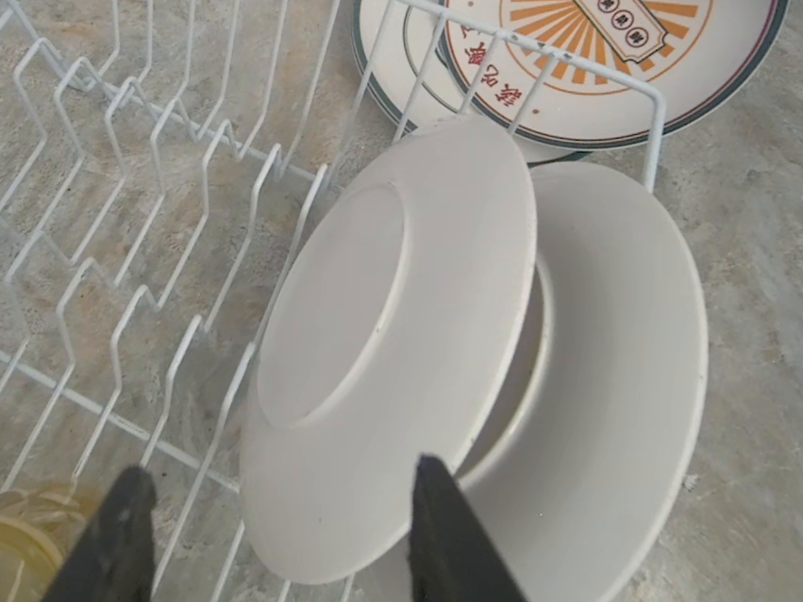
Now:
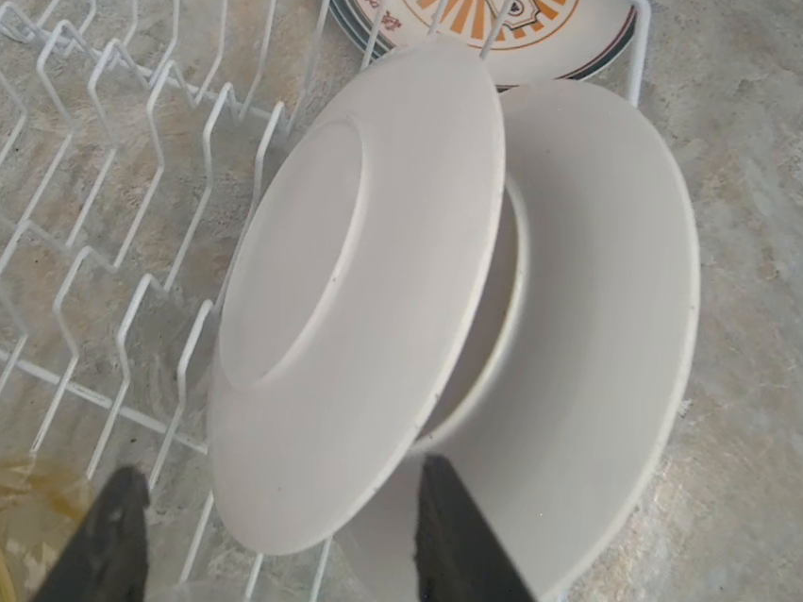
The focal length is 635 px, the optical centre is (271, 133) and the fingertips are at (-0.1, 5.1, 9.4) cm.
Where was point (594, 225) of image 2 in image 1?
[613, 299]
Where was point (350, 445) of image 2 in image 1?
[384, 484]
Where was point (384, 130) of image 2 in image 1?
[424, 196]
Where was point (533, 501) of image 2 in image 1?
[548, 553]
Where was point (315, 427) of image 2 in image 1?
[357, 465]
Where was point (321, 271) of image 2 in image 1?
[364, 322]
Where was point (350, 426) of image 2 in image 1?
[385, 467]
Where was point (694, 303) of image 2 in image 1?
[703, 378]
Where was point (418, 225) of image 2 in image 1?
[457, 287]
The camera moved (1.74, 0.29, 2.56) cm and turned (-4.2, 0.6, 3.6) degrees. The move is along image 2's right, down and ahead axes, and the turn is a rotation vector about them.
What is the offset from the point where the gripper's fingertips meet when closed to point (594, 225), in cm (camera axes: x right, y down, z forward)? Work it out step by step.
Match in image 1: (613, 299)
Lens distortion: small, but non-square pixels can throw off triangulation
Depth by eye ≈ 18.3 cm
Right of the camera ≈ 9.3 cm
Down from the camera ≈ 2.5 cm
From the fingertips = (right, down, depth) - fingertips = (9.3, 2.5, 18.3) - (-0.1, 5.1, 9.4) = (9.4, -2.6, 8.9) cm
Is that point where the fingertips would close? no
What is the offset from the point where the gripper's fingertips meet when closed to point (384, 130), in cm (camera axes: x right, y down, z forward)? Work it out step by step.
Match in image 1: (424, 196)
Lens distortion: small
Corrected for the turn = (424, 196) rotated by (4.2, -0.6, -3.6) degrees = (419, 140)
Parallax in x = 419 - 384 = 35 px
Pixels from centre = 419 - 271 = 148 px
Depth = (focal length × move right - pixels from centre × move ahead) / parallax = (635 × 1.74 - 148 × 2.56) / 35 = (1104.9 - 378.88) / 35 = 726.02 / 35 = 20.7 cm
Right of the camera = (x - centre x) × depth / focal length = (384 - 271) × 20.7 / 635 = 3.7 cm
Down from the camera = (y - centre y) × depth / focal length = (130 - 133) × 20.7 / 635 = -0.1 cm
From the fingertips = (right, down, depth) - fingertips = (3.7, -0.1, 20.7) - (-0.1, 5.1, 9.4) = (3.8, -5.2, 11.3) cm
Is that point where the fingertips would close? no
